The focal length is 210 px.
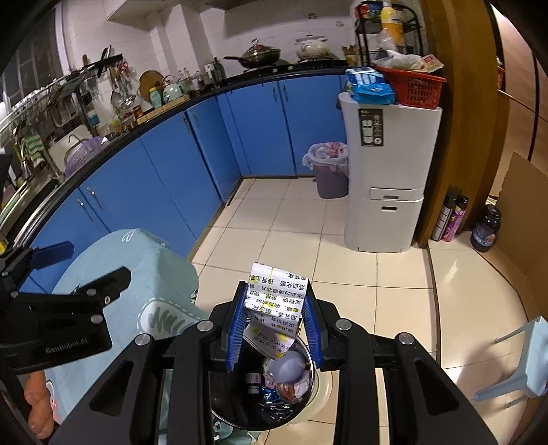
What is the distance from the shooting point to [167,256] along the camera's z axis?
393 mm

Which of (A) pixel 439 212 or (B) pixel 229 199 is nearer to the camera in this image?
(A) pixel 439 212

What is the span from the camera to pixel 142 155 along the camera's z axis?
2.560 ft

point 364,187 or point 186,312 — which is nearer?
point 186,312

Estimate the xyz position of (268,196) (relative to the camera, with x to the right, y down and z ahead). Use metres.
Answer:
(-0.042, -0.257, 1.480)

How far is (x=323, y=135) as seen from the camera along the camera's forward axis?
1247 mm

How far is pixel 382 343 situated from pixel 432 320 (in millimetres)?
909

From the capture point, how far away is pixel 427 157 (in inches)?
22.43

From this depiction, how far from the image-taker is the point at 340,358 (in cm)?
6.2

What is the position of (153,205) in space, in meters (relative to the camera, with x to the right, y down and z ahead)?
(-0.579, -0.131, 0.888)

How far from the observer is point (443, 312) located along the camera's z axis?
0.617m

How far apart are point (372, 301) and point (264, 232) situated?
2.324 feet

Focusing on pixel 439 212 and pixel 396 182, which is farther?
pixel 439 212

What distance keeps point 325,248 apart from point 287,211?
1.271 ft

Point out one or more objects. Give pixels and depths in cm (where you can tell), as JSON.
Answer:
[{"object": "folded printed leaflet", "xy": [274, 301], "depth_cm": 10.7}, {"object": "black bin", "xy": [274, 383], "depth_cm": 46.4}, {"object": "pale round cup", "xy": [291, 367]}]

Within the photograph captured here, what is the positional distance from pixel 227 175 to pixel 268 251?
70.7cm

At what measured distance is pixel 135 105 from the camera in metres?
1.057

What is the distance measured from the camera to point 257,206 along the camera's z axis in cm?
142.5
